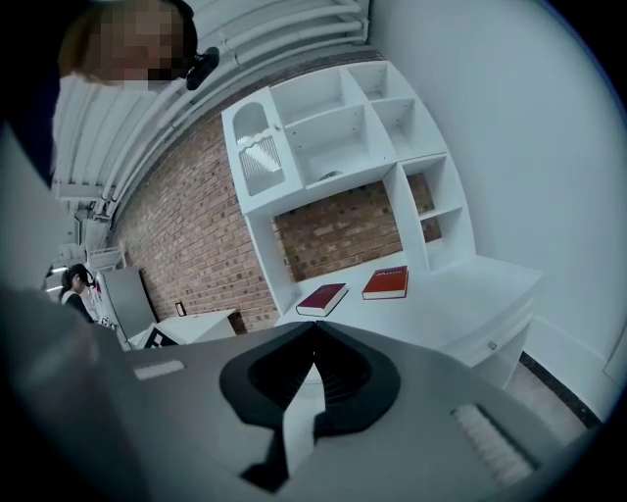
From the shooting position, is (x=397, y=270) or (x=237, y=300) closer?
(x=397, y=270)

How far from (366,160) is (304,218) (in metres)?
0.503

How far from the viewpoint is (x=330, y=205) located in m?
0.871

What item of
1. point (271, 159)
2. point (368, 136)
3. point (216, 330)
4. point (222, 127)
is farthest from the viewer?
point (222, 127)

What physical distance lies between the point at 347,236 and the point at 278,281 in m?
0.471

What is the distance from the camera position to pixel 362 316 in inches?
18.31

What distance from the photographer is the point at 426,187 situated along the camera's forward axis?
77.3 cm

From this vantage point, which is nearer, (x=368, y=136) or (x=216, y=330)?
(x=368, y=136)

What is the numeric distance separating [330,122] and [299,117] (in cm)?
32.6

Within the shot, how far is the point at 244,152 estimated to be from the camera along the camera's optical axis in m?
0.586

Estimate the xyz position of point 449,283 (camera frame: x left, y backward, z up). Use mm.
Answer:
(-488, -427, -138)

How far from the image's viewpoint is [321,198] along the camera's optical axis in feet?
2.670

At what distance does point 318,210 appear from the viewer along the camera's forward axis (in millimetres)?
884

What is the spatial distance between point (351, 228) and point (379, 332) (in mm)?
619

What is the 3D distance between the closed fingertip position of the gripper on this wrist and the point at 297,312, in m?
0.575

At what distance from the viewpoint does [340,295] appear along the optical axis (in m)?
0.643

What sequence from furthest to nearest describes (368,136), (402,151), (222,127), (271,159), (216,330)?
1. (222,127)
2. (216,330)
3. (402,151)
4. (368,136)
5. (271,159)

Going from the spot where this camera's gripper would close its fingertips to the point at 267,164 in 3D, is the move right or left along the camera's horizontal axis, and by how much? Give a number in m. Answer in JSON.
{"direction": "left", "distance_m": 0.203}

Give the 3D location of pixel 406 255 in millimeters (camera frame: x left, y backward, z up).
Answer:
(-496, -744, -50)

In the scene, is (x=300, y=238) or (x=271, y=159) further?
(x=300, y=238)

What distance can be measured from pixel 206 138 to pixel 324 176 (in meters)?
1.193

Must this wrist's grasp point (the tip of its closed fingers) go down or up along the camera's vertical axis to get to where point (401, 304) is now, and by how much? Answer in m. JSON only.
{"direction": "down", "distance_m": 0.145}

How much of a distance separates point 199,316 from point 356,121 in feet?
5.995

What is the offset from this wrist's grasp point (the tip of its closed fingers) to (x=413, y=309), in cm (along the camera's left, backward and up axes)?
(-31.3, -28.8, -14.4)

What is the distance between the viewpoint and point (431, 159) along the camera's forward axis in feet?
1.651

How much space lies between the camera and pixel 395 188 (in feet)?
2.053

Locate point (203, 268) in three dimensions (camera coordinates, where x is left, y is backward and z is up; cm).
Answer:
(94.3, -105.7, -18.2)
